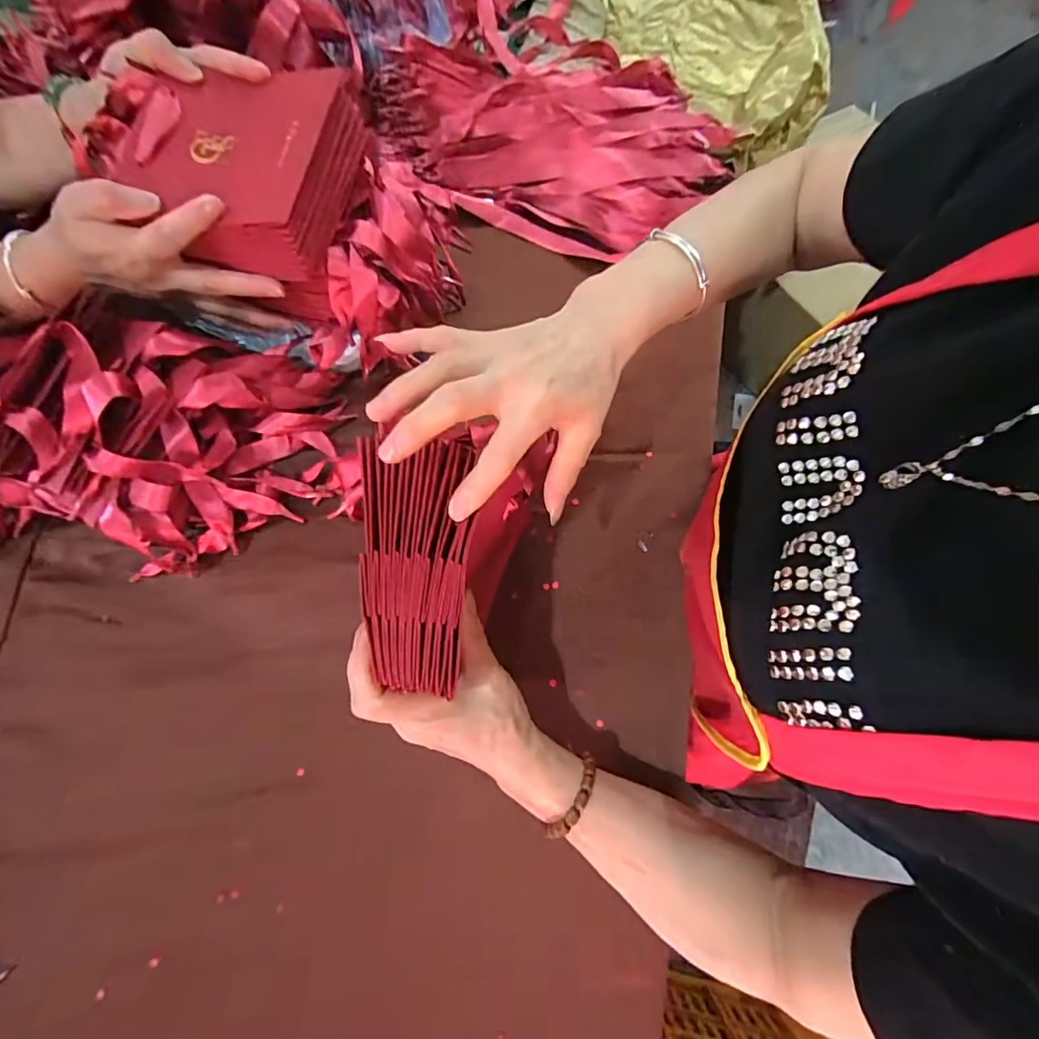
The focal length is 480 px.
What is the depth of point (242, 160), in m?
0.335
